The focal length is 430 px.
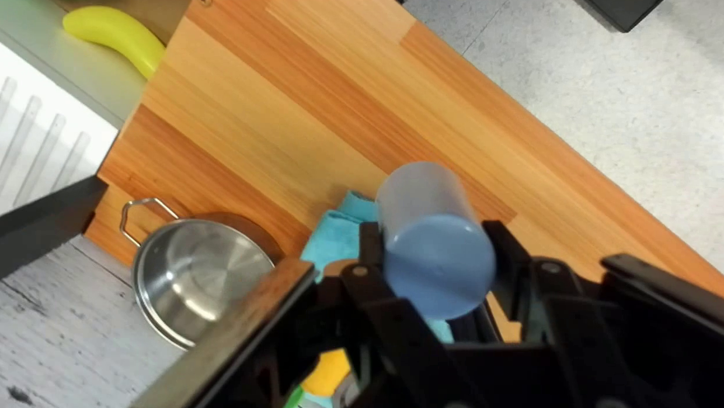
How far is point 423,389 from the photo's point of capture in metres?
0.071

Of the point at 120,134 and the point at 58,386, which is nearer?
the point at 58,386

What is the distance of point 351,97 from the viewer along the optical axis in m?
0.246

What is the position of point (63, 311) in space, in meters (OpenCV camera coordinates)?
(-0.174, 0.063, 0.251)

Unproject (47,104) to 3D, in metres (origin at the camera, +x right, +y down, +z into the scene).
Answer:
(-0.198, -0.062, 0.270)

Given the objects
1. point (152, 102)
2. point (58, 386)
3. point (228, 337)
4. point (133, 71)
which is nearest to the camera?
point (228, 337)

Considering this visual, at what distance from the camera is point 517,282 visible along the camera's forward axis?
132mm

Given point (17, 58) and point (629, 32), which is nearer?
point (17, 58)

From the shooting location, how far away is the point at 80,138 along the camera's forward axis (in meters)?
0.275

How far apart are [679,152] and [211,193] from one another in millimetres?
855

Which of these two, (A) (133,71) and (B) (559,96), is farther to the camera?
(B) (559,96)

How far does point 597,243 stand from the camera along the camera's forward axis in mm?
256

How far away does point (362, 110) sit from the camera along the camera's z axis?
248 mm

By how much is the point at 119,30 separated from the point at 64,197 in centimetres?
14.5

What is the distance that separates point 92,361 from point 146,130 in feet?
0.453

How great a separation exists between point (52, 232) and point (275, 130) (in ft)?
0.484

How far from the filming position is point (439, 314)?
0.149 metres

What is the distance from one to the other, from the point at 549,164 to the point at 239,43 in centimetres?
19.1

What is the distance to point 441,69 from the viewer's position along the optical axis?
239 millimetres

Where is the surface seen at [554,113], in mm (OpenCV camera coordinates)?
(357, -167, 793)

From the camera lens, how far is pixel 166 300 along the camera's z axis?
0.282 m

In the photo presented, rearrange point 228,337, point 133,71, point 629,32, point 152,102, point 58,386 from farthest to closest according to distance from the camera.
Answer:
point 629,32 → point 133,71 → point 152,102 → point 58,386 → point 228,337

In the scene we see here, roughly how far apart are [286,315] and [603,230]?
0.723 ft
